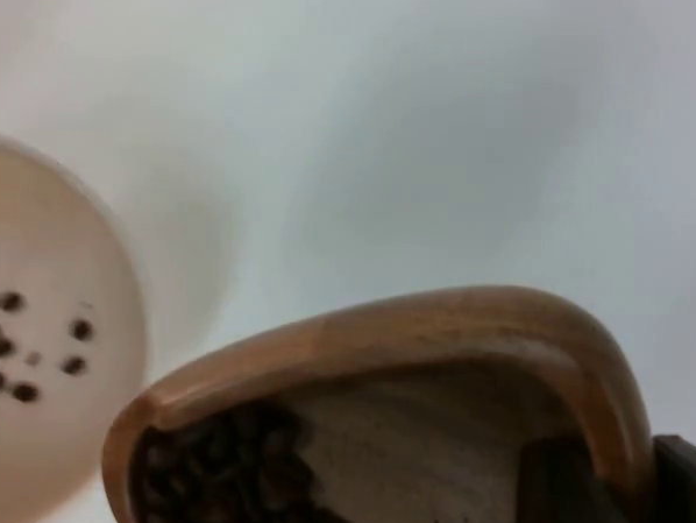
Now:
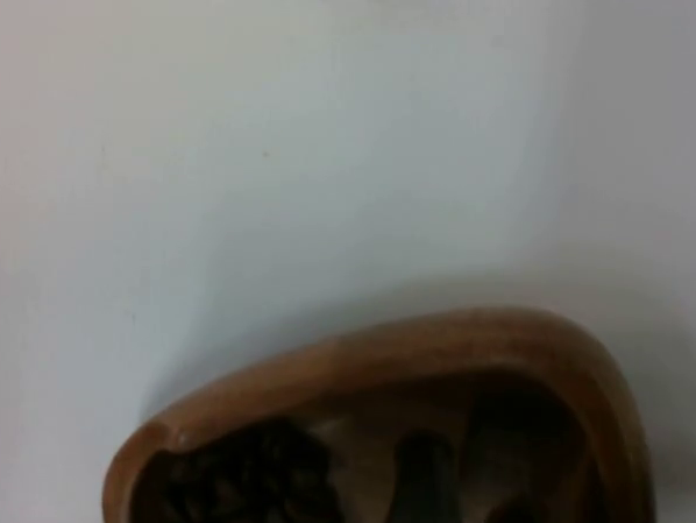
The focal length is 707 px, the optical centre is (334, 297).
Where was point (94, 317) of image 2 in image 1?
[396, 283]
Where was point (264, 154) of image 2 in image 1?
[496, 239]
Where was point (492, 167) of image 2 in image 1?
[590, 276]
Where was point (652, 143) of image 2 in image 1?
[656, 288]
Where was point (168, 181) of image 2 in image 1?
[449, 236]
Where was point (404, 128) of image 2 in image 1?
[559, 248]
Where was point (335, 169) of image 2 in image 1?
[524, 255]
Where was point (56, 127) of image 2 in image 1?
[406, 197]
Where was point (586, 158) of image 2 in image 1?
[628, 285]
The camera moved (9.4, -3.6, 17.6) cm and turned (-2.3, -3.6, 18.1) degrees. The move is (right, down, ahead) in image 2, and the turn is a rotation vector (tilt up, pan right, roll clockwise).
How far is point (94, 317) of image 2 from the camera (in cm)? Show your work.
In image 1: (396, 283)
Lens distortion: small
Without the rotation = (396, 283) rotated by (2.3, 3.6, -18.1) degrees = (429, 229)
Disparity in x = 429 - 94 = 335 px
Pixels from centre = 429 - 334 = 95 px
Depth = (focal length × move right - pixels from centre × move ahead) / disparity = (707 × 9.4 - 95 × 17.6) / 335 = (6645.8 - 1672) / 335 = 4973.8 / 335 = 14.8 cm
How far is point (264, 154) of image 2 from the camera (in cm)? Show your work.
In image 1: (496, 239)
Lens distortion: small
Without the rotation = (496, 239) rotated by (2.3, 3.6, -18.1) degrees = (513, 154)
Disparity in x = 513 - 264 = 249 px
Pixels from centre = 513 - 334 = 179 px
Depth = (focal length × move right - pixels from centre × move ahead) / disparity = (707 × 9.4 - 179 × 17.6) / 249 = (6645.8 - 3150.4) / 249 = 3495.4 / 249 = 14.0 cm
